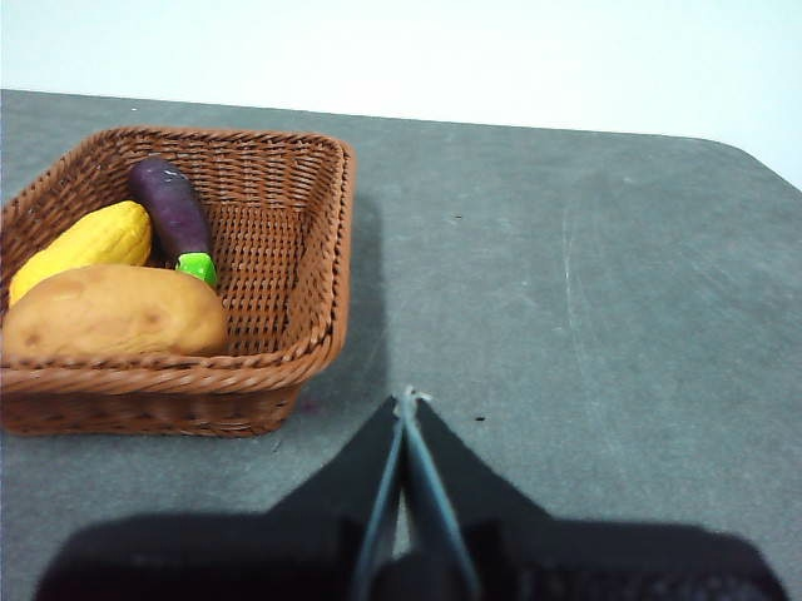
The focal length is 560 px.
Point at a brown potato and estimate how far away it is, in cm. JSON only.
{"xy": [112, 314], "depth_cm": 23.7}
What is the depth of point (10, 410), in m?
0.241
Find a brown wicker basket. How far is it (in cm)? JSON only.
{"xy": [281, 218], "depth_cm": 44.2}
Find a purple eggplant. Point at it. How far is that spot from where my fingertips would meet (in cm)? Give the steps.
Where the fingertips would meet: pixel (410, 407), depth: about 13.4 cm
Purple eggplant: pixel (171, 213), depth: about 35.5 cm
Forward = object depth - fingertip depth = 35.5 - 13.4 = 22.1 cm
Right of the fingertips: about -15.0 cm
Down from the fingertips: about -7.9 cm
Distance = sqrt(forward^2 + right^2 + down^2) = sqrt(22.1^2 + (-15.0)^2 + (-7.9)^2) = 27.9 cm
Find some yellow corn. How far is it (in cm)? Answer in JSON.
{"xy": [85, 248], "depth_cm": 29.8}
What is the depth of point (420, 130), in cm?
68.4
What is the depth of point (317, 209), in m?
0.422
